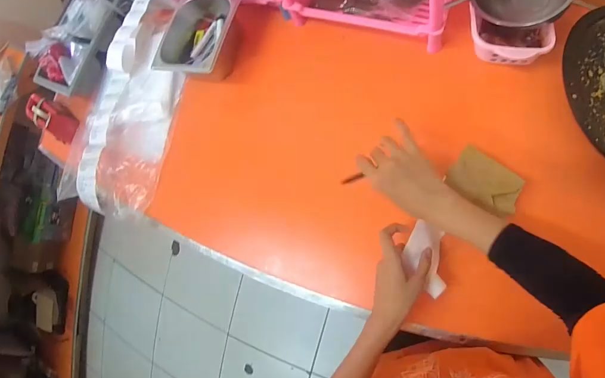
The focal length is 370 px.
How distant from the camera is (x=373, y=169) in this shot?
1.528ft

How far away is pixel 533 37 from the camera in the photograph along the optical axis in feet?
1.677

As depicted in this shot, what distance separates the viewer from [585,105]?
1.482 feet

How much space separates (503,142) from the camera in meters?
0.538

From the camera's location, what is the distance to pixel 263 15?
0.707 meters

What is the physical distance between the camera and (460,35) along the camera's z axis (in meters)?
0.567

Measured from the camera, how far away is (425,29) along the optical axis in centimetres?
53.2

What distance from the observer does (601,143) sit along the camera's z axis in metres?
0.427
